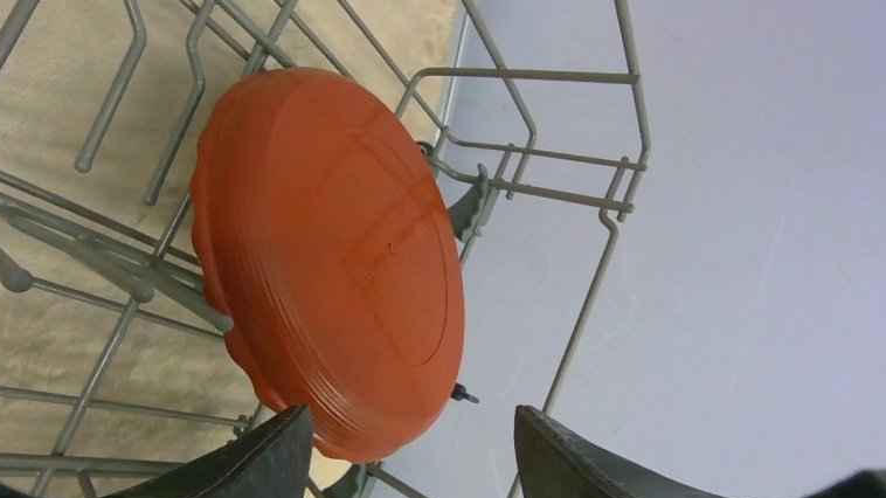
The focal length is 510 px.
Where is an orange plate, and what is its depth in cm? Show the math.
Position in the image: (337, 257)
Opposite edges: (283, 69), (376, 460)
Size in pixels = √((376 - 283)² + (460 - 69)²) = 402 px
Actual size ≈ 15.4 cm
Depth = focal length · actual size / size in pixels = 510 · 15.4 / 402 = 19.5 cm
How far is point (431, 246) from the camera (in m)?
0.256
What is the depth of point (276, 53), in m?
0.224
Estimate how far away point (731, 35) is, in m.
0.336
